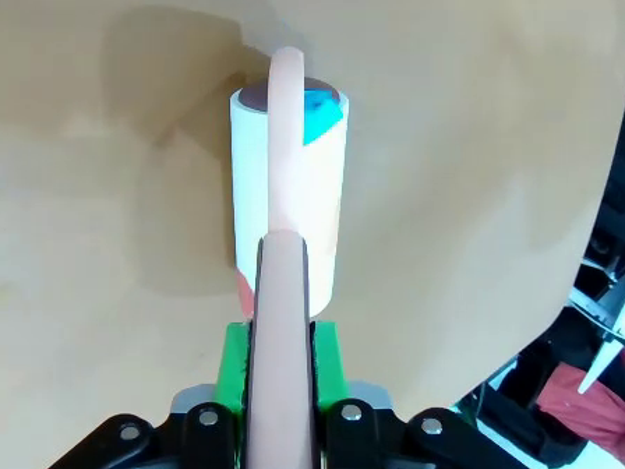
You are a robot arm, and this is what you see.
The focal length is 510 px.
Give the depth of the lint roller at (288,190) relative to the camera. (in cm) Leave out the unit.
15.9
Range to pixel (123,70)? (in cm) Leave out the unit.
17.2
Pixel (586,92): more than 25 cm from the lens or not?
Yes.
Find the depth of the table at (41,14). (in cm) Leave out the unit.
14.3
